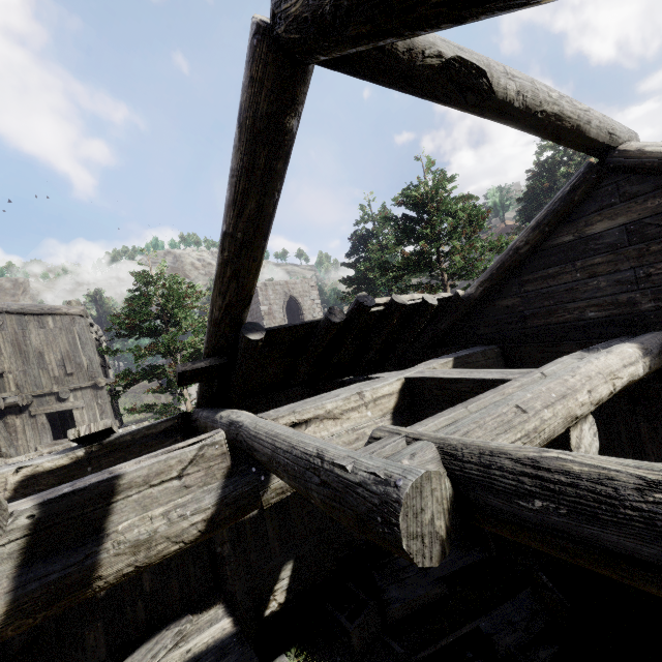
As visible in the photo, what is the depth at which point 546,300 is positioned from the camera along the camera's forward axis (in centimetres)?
532

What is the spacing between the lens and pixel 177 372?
3916mm

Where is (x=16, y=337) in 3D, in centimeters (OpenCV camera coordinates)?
(-1021, 22, 1073)

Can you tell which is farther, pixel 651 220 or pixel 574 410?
pixel 651 220

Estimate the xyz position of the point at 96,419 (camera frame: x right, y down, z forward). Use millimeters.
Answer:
(-8085, 3052, 11422)

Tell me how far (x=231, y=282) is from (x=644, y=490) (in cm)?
338

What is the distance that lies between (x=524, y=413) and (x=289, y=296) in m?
28.2

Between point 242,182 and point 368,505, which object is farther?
point 242,182

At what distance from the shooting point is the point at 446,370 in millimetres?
4203

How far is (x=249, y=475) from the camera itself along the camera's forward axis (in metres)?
3.24

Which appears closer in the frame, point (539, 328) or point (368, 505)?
point (368, 505)

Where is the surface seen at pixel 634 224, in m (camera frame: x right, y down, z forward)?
(4.02, -1.40, 4.38)

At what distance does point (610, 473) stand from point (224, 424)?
364 centimetres

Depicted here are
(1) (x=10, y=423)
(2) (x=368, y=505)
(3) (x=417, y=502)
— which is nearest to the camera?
(3) (x=417, y=502)

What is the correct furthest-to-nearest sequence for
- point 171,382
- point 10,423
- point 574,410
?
point 171,382 → point 10,423 → point 574,410

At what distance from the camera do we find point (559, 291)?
5168mm

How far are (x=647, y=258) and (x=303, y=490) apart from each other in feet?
17.0

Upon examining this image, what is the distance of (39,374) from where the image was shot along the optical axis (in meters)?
10.8

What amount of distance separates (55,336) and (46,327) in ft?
1.36

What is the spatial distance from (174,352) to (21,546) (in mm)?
12826

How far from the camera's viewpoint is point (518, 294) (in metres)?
5.68

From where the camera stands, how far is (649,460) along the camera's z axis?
460cm

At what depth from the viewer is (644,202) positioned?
4281mm
